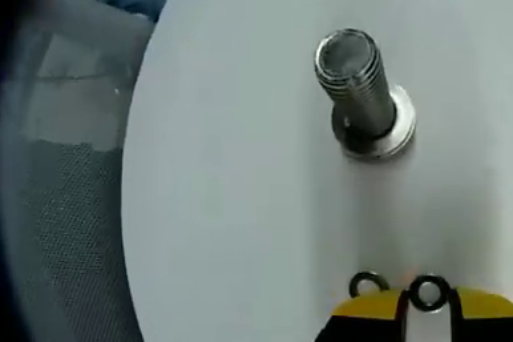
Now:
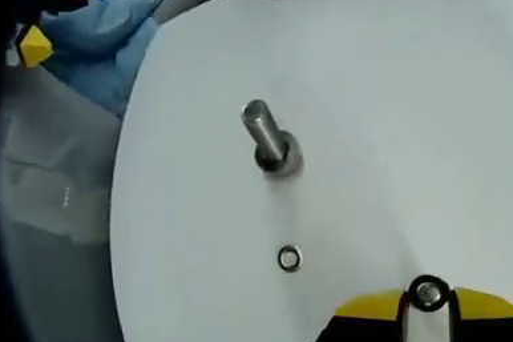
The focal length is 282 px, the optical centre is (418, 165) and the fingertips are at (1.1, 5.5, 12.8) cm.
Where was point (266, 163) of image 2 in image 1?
[350, 133]
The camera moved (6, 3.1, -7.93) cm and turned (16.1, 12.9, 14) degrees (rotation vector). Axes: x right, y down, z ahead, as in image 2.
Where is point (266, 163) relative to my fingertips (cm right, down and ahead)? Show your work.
Match in image 1: (350, 133)
Lens distortion: large, but it mostly cancels out here
With the camera's turn undone = (350, 133) rotated by (-16.1, -12.9, -14) degrees = (280, 241)
Shift in y = 241 - 163 = 78 px
Pixels from centre = 241 - 165 = 76 px
Depth = (focal length * move down - pixels from centre * move ahead) / shift = (282 * 3.1 - 76 * (-7.93)) / 78 = (874.2 - (-602.68)) / 78 = 1476.88 / 78 = 18.9 cm
Right of the camera ~ -11.3 cm
Down from the camera ~ -0.2 cm
From the fingertips = (right, down, depth) - fingertips = (-11.3, -0.2, 18.9) - (1.1, 5.5, 12.8) = (-12.4, -5.7, 6.1) cm
Between the fingers? no
